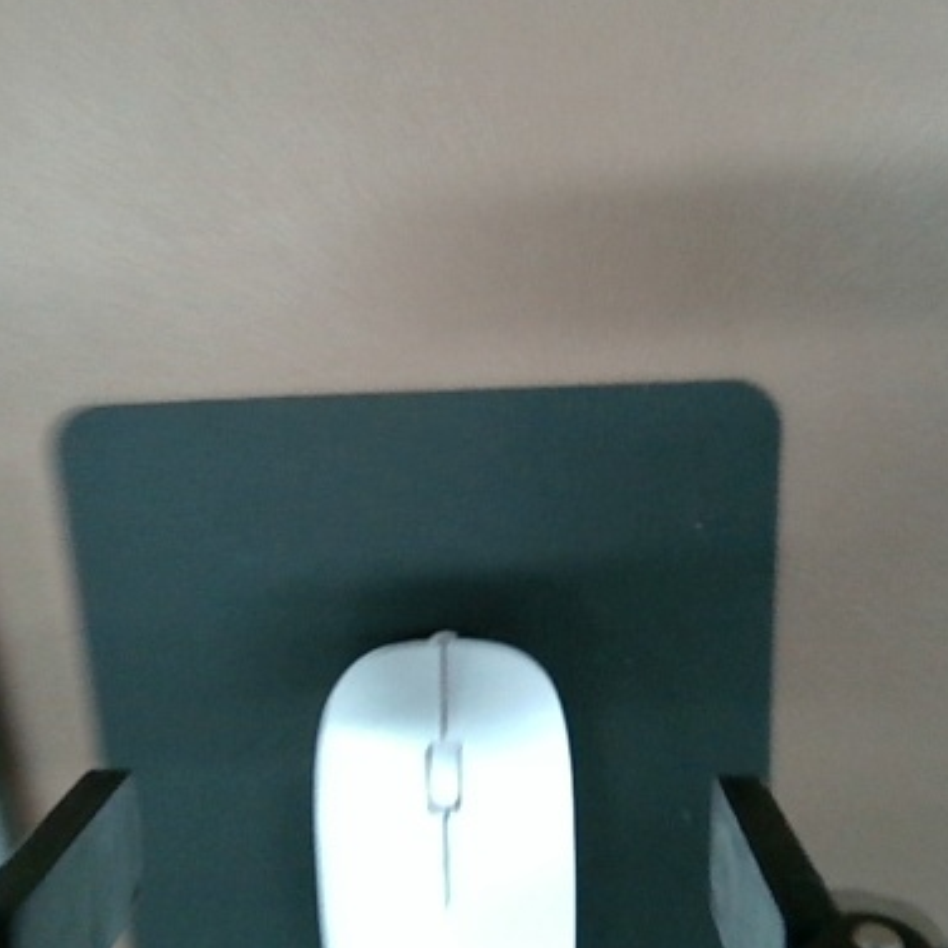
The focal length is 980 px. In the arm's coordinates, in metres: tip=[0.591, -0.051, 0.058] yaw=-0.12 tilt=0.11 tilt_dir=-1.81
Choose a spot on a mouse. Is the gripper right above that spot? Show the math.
Mouse: pixel (443, 831)
Going straight down, the gripper lands at: (440, 707)
Gap right in the image ≈ 0.000 m
Gap up in the image ≈ -0.029 m
Image right, in the arm's axes = (cos(yaw), sin(yaw)) = (cos(-0.12), sin(-0.12)) = (0.993, -0.120)
Image up, in the arm's axes = (-sin(yaw), cos(yaw)) = (0.120, 0.993)
Move = gap right × image right + gap up × image up = 0.000 × (0.993, -0.120) + (-0.029) × (0.120, 0.993) = (-0.003, -0.029) m
Goal = tip + move = (0.591, -0.051) + (-0.003, -0.029) = (0.588, -0.080) m
Distance to move = √((-0.003)² + (-0.029)²) = 0.029 m
Lined up (within 0.02 m)? 0.029 ≥ 0.02, so no
